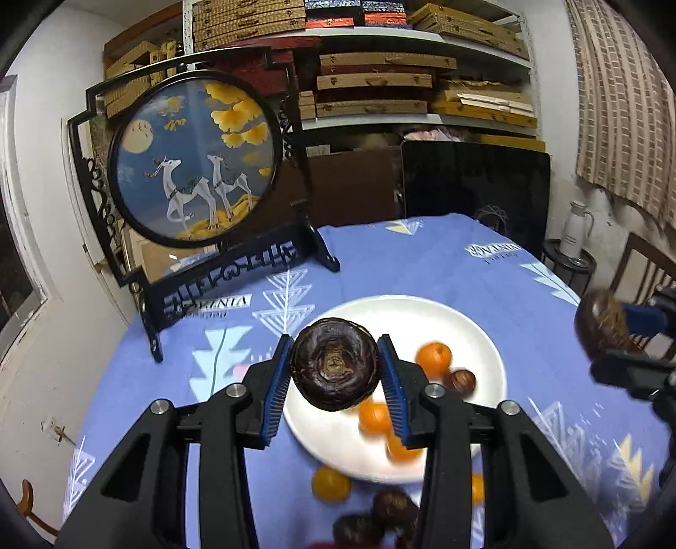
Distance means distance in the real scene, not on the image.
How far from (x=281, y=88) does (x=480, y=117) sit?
3.099ft

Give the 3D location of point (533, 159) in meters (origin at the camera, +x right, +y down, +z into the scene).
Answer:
(1.097, -0.649, 1.004)

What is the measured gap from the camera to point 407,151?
3.318 ft

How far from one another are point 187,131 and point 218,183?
0.355 ft

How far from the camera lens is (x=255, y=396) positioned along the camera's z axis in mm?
78

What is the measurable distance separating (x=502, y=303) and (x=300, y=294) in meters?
0.351

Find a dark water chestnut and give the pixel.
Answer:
(334, 363)

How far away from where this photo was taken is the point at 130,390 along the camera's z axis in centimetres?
28.3

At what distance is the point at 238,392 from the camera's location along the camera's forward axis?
7.6cm

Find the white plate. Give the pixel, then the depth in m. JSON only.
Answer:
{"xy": [473, 333], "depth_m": 0.295}

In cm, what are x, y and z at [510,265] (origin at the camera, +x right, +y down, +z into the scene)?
(35.5, -2.5, 43.7)

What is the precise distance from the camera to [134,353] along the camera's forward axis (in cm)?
35.0

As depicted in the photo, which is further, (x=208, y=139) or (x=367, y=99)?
(x=367, y=99)

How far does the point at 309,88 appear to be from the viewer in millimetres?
959

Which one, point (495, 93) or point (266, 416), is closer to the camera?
point (266, 416)

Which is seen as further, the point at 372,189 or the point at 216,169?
the point at 372,189

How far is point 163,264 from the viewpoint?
3.738 ft

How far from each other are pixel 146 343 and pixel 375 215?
3.548 feet

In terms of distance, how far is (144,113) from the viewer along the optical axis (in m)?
0.255
